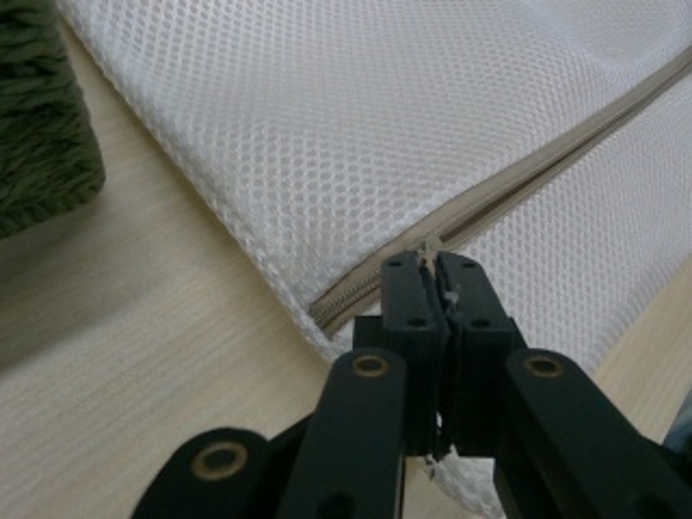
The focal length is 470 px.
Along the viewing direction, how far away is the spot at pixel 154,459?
13 cm.
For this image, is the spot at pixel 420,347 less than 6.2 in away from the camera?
Yes.
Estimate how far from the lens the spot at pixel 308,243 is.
15 cm.
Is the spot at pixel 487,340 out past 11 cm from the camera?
No.
